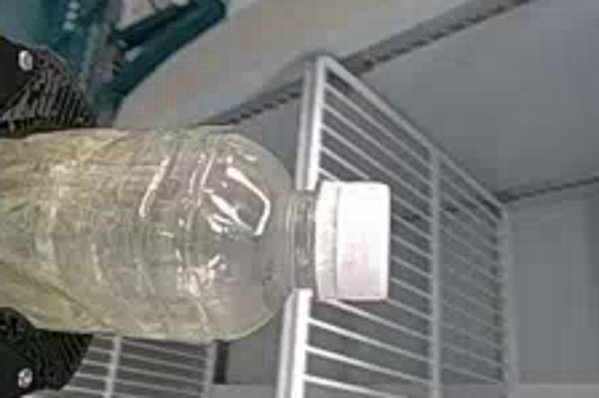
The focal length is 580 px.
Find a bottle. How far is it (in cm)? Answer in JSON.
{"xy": [129, 233], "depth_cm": 13.6}
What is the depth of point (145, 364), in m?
0.801
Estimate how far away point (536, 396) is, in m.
0.553
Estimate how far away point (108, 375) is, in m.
0.759
